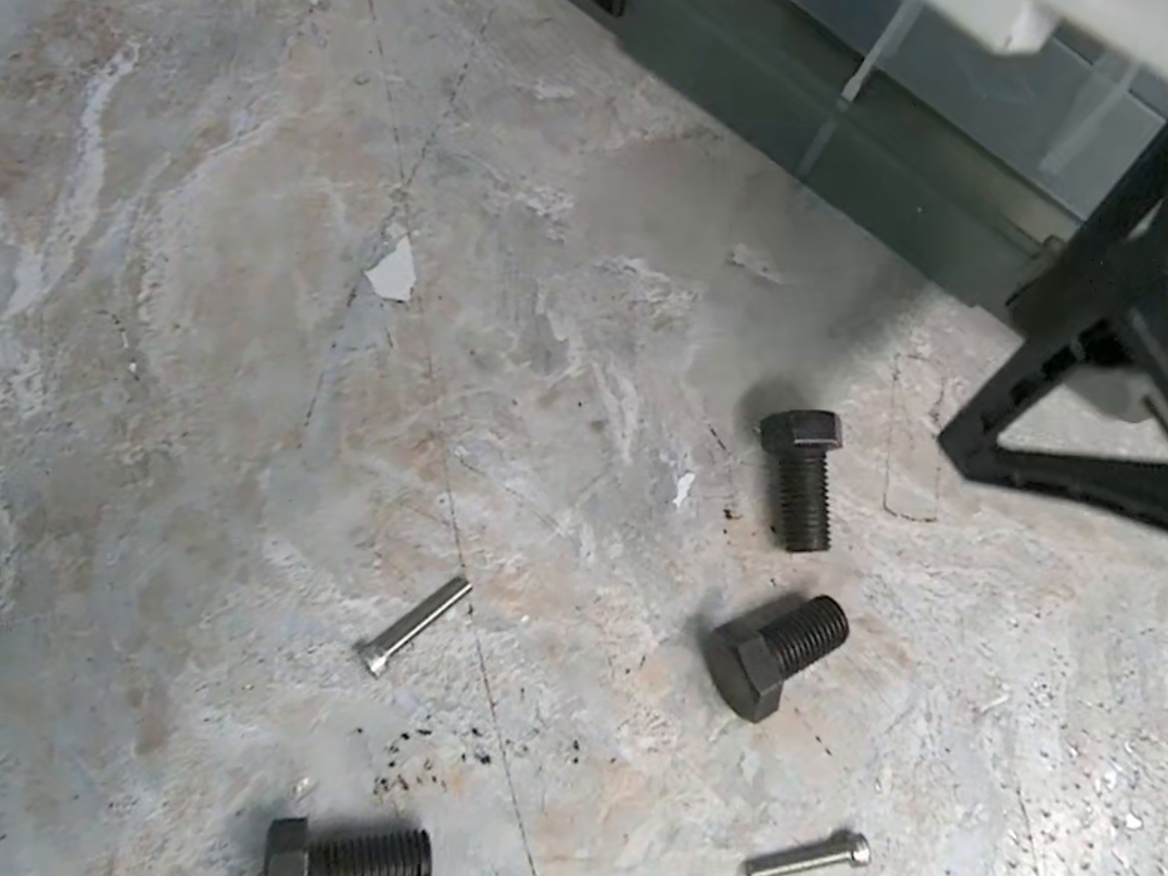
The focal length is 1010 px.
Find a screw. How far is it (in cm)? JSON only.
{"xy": [759, 657], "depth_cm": 28.0}
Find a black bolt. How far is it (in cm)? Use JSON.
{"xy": [362, 867], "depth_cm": 25.4}
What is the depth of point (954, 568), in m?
0.327
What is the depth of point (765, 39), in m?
0.336
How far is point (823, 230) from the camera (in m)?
0.360
